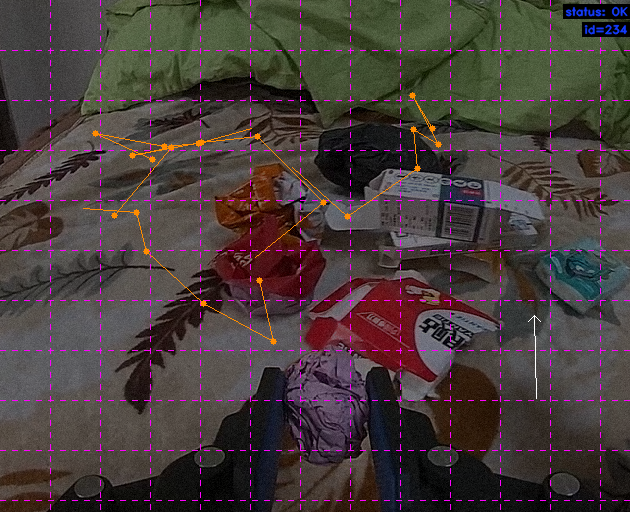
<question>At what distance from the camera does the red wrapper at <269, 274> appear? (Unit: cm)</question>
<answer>Around 23cm.</answer>
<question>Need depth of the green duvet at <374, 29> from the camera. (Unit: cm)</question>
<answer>Approximately 51cm.</answer>
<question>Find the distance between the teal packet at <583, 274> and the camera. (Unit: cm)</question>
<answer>Estimated at 25cm.</answer>
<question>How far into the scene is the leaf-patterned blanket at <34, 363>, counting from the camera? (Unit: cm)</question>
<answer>The depth is 20cm.</answer>
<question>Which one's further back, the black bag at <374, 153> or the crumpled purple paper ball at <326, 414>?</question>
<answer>It would be the black bag.</answer>
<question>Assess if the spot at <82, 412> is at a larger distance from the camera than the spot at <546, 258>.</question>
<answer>no</answer>
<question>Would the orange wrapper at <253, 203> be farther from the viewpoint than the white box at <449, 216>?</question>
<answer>yes</answer>
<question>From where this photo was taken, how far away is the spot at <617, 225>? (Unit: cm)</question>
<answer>That's 34cm.</answer>
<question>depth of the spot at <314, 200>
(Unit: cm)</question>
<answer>Around 28cm.</answer>
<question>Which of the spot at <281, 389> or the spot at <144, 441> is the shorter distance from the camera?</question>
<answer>the spot at <281, 389></answer>
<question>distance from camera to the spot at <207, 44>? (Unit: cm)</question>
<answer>Approximately 52cm.</answer>
